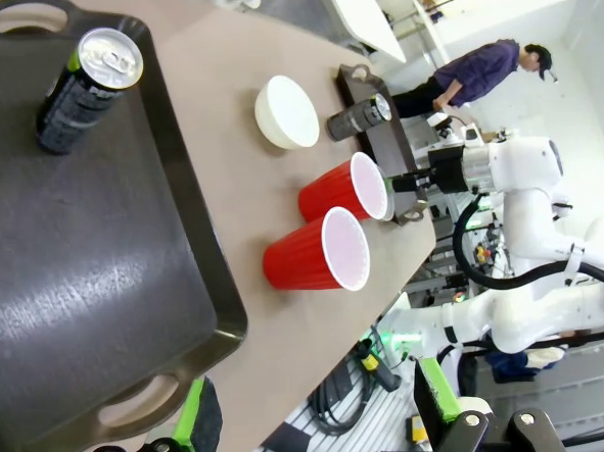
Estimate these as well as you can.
Prompt: Which object has the greater depth, the spot at column 96, row 377 or the spot at column 269, row 122?
Response: The spot at column 269, row 122

Prompt: How far off is the spot at column 392, row 52 from whoever took this picture in centimeters?
Response: Around 131.7 cm

Prompt: Between the spot at column 425, row 328 and the spot at column 269, row 122, what's the distance in centimeters?
Response: Around 83.0 cm

Prompt: Is the spot at column 425, row 328 at less than 52 cm from the camera?
Response: No

Prompt: From the viewpoint of this shot, is the spot at column 361, row 236 under 60 cm away?
Response: Yes

